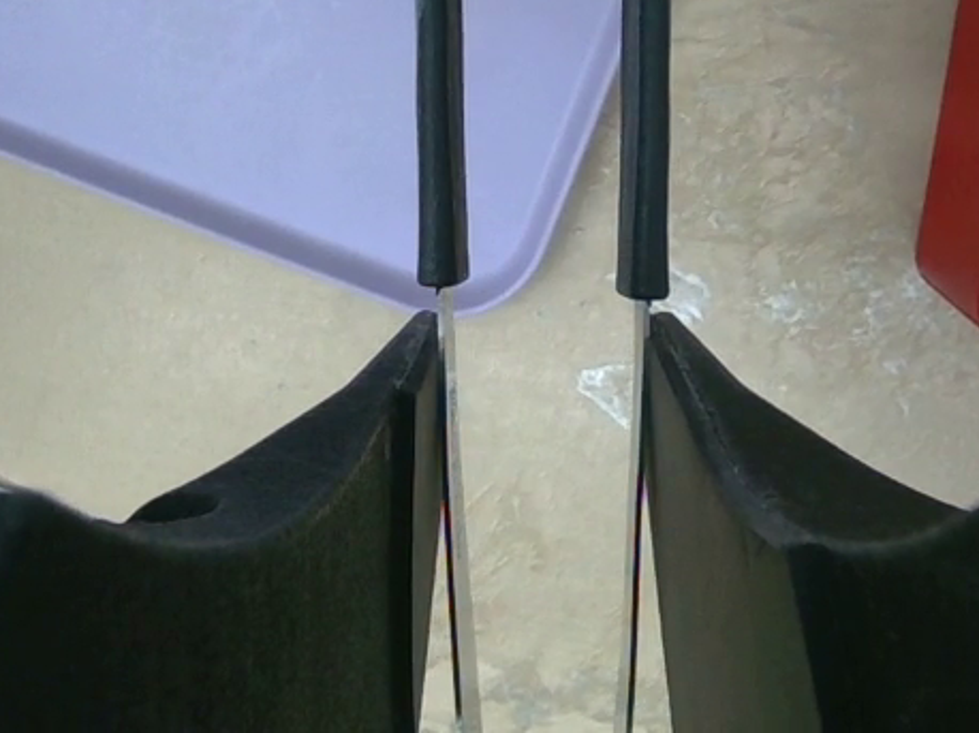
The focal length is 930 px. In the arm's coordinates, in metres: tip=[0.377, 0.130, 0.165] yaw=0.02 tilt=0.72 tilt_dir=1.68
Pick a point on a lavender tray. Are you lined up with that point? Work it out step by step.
Lavender tray: at (144, 22)
Going straight down, the gripper lands at: (590, 199)
Offset right in the image ≈ -0.140 m
Offset up in the image ≈ 0.056 m
Image right, in the arm's axes = (cos(yaw), sin(yaw)) = (cos(0.02), sin(0.02)) = (1.000, 0.020)
Image up, in the arm's axes = (-sin(yaw), cos(yaw)) = (-0.020, 1.000)
Move = offset right × image right + offset up × image up = -0.140 × (1.000, 0.020) + 0.056 × (-0.020, 1.000) = (-0.141, 0.053) m
Target = tip + move = (0.377, 0.130) + (-0.141, 0.053) = (0.236, 0.183) m
Length of the move = √((-0.141)² + 0.053²) = 0.151 m
Lined up (within 0.02 m)? 0.151 ≥ 0.02, so no
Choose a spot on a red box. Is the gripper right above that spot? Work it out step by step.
Red box: at (969, 208)
Going straight down, the gripper lands at: (590, 199)
Offset right in the image ≈ 0.107 m
Offset up in the image ≈ 0.003 m
Image right, in the arm's axes = (cos(yaw), sin(yaw)) = (cos(0.02), sin(0.02)) = (1.000, 0.020)
Image up, in the arm's axes = (-sin(yaw), cos(yaw)) = (-0.020, 1.000)
Move = offset right × image right + offset up × image up = 0.107 × (1.000, 0.020) + 0.003 × (-0.020, 1.000) = (0.107, 0.005) m
Target = tip + move = (0.377, 0.130) + (0.107, 0.005) = (0.484, 0.135) m
Length of the move = √(0.107² + 0.005²) = 0.107 m
Lined up (within 0.02 m)? 0.107 ≥ 0.02, so no
